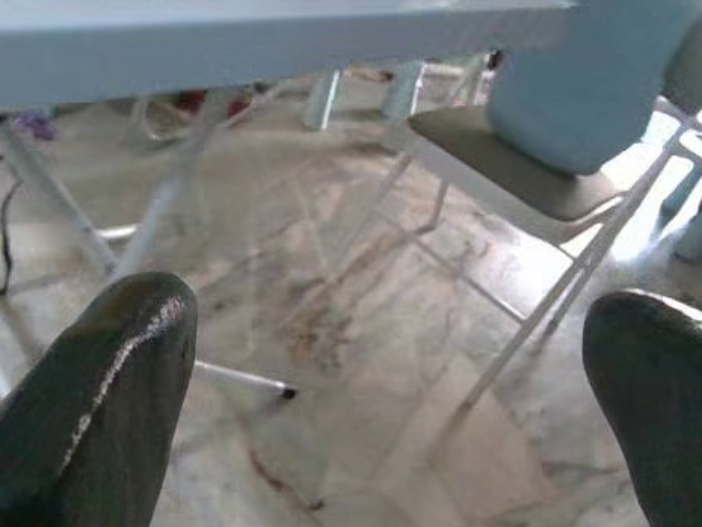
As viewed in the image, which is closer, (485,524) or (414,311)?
(485,524)

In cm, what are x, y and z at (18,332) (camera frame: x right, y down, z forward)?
(-52.8, 11.1, 97.9)

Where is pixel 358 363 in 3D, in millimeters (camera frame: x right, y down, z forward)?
(14, 184, 1132)

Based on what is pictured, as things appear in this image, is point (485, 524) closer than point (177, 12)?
No

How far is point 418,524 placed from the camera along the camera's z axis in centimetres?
92.8

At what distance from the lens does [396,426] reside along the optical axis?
1.05m

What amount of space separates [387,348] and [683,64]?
720mm

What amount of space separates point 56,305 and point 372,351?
55.8 cm

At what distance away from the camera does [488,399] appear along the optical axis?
115.6 centimetres

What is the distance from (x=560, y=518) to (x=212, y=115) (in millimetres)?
847

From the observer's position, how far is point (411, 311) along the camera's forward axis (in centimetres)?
127.7

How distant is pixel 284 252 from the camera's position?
51.54 inches

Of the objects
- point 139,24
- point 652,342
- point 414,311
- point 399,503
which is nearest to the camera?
point 652,342

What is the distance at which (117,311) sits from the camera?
0.08 meters

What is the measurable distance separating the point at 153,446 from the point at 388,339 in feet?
3.70

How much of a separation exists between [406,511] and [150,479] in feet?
3.06

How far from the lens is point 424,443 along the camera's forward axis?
40.88 inches

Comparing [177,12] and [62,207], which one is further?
[62,207]

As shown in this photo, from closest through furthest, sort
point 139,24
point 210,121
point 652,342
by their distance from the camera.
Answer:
point 652,342, point 139,24, point 210,121

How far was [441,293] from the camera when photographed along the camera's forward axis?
1348mm

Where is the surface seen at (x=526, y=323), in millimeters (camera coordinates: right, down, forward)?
(314, 109, 1103)

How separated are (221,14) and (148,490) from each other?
342 millimetres

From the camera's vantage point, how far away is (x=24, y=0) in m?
0.32
